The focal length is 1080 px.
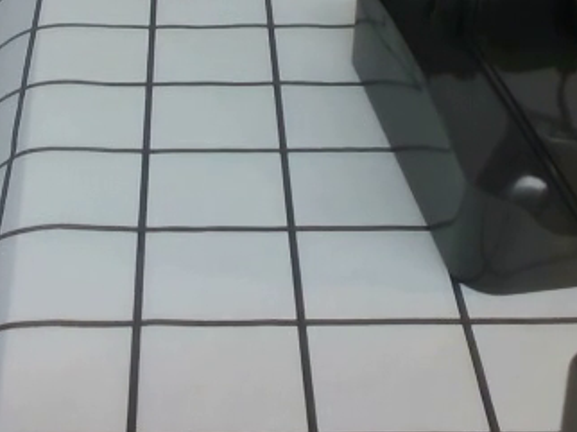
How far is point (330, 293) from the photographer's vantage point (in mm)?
358

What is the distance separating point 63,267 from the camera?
1.176 ft

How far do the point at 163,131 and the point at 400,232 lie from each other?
9.9 centimetres

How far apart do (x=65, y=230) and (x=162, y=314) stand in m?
0.051

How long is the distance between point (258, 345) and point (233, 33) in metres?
0.171

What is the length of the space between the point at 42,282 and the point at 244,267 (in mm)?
67

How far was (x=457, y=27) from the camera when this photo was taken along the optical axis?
1.519ft

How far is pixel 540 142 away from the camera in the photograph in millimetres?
420

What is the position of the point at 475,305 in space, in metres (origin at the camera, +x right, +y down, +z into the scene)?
(0.060, 0.029, 0.358)

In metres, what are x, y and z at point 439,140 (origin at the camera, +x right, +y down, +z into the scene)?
(0.050, -0.025, 0.363)

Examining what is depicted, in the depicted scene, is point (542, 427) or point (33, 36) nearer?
point (542, 427)

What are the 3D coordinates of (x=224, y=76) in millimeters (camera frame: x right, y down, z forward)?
(-26, -57, 439)

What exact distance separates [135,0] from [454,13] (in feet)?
0.458

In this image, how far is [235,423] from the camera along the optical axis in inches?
12.56

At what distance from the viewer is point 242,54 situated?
0.450 metres

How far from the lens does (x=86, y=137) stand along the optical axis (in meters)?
0.407

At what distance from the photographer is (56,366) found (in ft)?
1.084

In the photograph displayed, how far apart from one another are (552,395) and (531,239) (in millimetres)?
48

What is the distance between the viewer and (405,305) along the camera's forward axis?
1.167 ft

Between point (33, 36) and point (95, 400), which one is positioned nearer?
point (95, 400)
